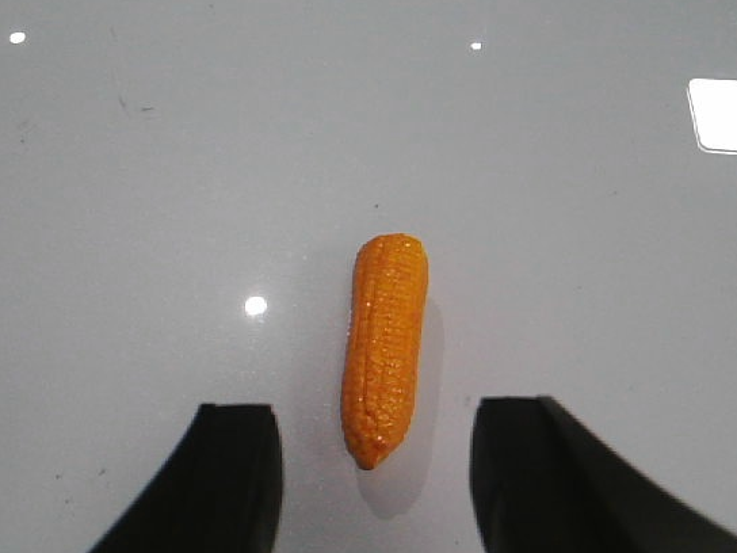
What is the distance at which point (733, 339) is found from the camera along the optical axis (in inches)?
15.62

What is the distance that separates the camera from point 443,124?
19.65 inches

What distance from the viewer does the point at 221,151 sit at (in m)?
0.486

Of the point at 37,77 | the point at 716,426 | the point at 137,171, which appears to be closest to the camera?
the point at 716,426

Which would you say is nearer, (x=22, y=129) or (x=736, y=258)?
(x=736, y=258)

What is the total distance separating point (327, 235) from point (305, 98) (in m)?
0.135

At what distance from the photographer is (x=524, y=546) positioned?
8.3cm

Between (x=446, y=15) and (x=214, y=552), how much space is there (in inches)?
22.08

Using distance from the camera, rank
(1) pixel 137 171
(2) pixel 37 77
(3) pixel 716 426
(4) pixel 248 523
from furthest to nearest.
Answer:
(2) pixel 37 77 > (1) pixel 137 171 > (3) pixel 716 426 > (4) pixel 248 523

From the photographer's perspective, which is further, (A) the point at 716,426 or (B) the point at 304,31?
(B) the point at 304,31

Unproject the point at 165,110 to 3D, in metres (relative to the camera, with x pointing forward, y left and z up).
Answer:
(0.510, 0.155, 0.127)

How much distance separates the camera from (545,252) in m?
0.433

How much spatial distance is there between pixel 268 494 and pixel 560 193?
39.9 centimetres

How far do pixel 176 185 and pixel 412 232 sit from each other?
17.0 cm

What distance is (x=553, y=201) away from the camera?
17.97 inches

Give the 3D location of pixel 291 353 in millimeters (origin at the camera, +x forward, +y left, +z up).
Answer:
(394, 45, -45)

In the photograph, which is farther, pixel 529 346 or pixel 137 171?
pixel 137 171

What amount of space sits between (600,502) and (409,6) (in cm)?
56.0

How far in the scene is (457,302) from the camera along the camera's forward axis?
413mm

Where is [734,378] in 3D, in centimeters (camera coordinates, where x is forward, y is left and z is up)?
(38.3, -20.7, -5.8)

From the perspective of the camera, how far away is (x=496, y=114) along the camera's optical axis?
0.504m

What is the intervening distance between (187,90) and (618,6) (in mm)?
370

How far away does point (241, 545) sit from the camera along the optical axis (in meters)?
0.080
